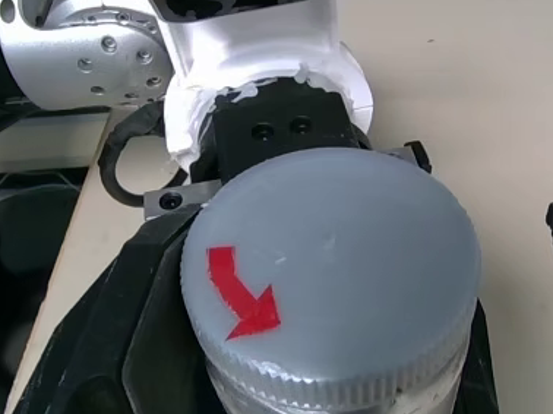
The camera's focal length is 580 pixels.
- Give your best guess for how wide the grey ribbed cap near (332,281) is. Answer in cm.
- The grey ribbed cap near (332,281): about 4.9 cm.
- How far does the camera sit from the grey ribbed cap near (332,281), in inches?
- It's about 3.6 in away.
